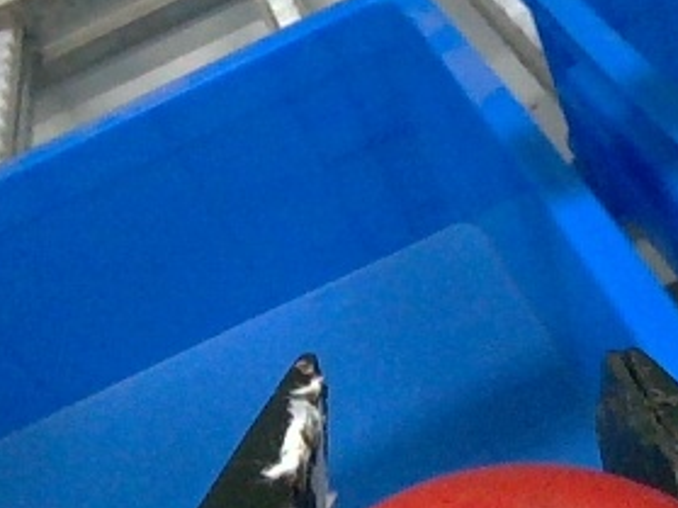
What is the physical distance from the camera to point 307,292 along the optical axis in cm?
56.6

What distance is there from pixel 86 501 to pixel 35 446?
0.058 m

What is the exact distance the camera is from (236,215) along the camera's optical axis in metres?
0.522

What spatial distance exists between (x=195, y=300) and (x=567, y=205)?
0.278m

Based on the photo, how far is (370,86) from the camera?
19.34 inches

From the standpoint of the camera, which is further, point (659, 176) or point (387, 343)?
point (387, 343)

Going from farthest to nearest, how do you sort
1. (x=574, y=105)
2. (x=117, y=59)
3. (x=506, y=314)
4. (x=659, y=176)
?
1. (x=117, y=59)
2. (x=506, y=314)
3. (x=574, y=105)
4. (x=659, y=176)

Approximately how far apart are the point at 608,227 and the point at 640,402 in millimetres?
228

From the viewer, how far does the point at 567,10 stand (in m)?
0.403

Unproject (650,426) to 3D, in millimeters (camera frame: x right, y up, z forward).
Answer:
(27, -15, 85)

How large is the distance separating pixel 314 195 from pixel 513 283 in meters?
0.116

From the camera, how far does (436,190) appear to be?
21.29 inches

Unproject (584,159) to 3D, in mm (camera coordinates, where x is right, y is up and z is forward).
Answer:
(120, 47, 472)

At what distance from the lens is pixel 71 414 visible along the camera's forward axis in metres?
0.573

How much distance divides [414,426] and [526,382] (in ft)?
0.192

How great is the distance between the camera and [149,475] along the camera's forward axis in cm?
52.6

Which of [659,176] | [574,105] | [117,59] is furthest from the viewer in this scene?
[117,59]

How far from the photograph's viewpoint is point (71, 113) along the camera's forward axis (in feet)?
3.703

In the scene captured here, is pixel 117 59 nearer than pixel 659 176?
No

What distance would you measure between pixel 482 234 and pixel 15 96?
0.600 m

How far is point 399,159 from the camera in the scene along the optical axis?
1.714 feet

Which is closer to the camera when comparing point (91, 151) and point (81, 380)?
point (91, 151)

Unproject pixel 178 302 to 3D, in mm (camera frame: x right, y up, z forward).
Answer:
(-88, -26, 549)
